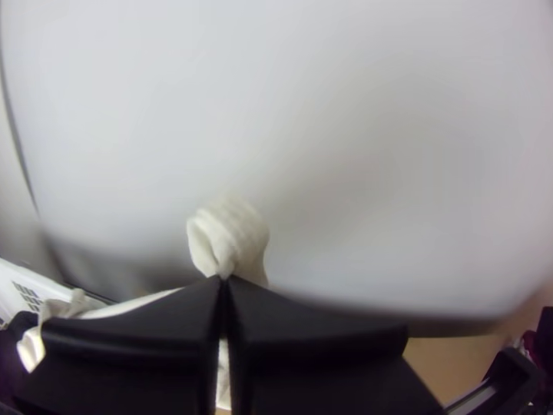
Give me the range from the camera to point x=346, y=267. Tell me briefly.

Depth: 519 mm.

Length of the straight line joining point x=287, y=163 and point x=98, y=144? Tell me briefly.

About 320 mm.

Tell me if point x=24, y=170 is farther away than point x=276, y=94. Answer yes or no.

Yes

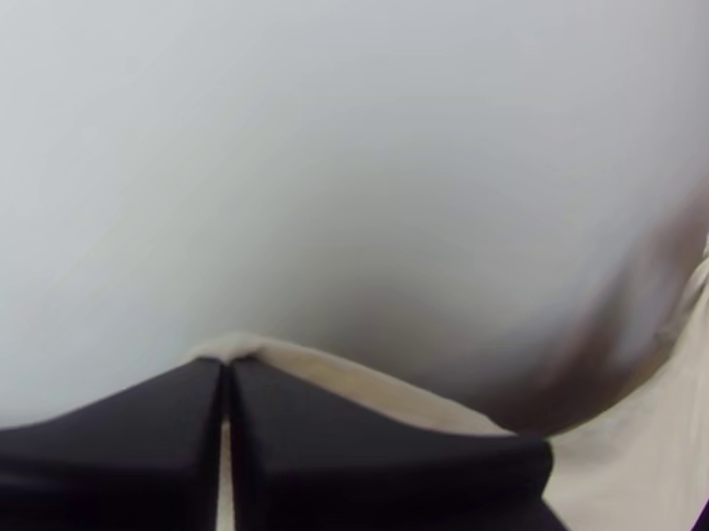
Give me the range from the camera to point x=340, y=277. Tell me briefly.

Depth: 328 mm.

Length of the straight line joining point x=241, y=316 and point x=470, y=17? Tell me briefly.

About 255 mm.

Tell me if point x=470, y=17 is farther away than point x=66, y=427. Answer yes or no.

Yes

